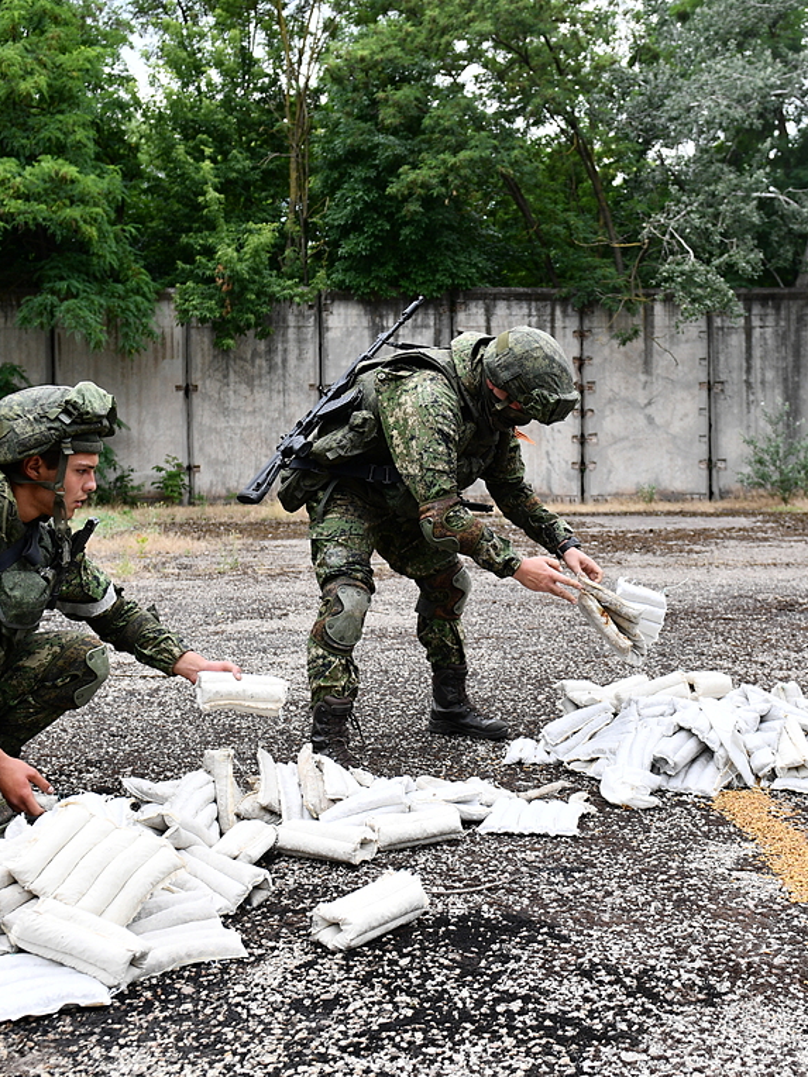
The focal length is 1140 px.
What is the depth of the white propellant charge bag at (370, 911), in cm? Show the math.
Edge pixels: (311, 938), (422, 885)
Physical size ≈ 26.6 cm
Apparent size = √((422 − 311)² + (938 − 885)²) = 123 px
Distance from the camera = focal length × physical size / apparent size = 1140 × 26.6 / 123 = 246.5 cm
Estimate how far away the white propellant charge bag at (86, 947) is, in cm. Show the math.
Edge pixels: (9, 914), (136, 969)
Physical size ≈ 27.2 cm
Apparent size = √((136 − 9)² + (969 − 914)²) = 138 px
Distance from the camera = focal length × physical size / apparent size = 1140 × 27.2 / 138 = 224.7 cm
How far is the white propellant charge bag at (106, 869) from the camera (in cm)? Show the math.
Edge pixels: (38, 827), (151, 892)
Physical size ≈ 27.5 cm
Apparent size = √((151 − 38)² + (892 − 827)²) = 130 px
Distance from the camera = focal length × physical size / apparent size = 1140 × 27.5 / 130 = 241.2 cm
